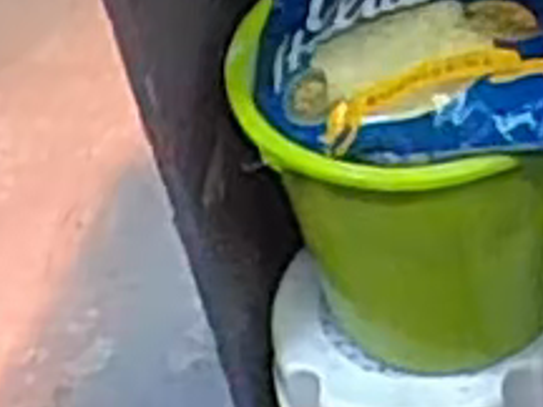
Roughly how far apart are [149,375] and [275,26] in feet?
2.939

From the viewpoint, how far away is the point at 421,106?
3.895 ft

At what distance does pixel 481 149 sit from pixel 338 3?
0.683ft

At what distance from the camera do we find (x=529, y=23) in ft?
4.119

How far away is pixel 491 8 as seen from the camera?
125.1 cm

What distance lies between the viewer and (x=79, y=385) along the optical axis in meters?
2.094

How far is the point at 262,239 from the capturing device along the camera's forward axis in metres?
1.453

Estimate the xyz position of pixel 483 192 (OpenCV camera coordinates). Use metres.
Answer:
(0.181, -0.009, 1.238)

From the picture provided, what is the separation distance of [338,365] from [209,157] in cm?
26.6

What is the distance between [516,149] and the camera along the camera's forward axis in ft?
3.877

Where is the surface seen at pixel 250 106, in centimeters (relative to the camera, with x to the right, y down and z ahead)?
(-1.8, -8.4, 126.7)

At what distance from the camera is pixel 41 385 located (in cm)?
210.4

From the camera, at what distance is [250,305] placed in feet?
4.829

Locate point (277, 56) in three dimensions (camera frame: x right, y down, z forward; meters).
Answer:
(0.005, -0.129, 1.287)

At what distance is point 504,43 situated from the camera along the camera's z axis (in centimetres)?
121.7

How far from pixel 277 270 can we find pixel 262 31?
0.284 meters
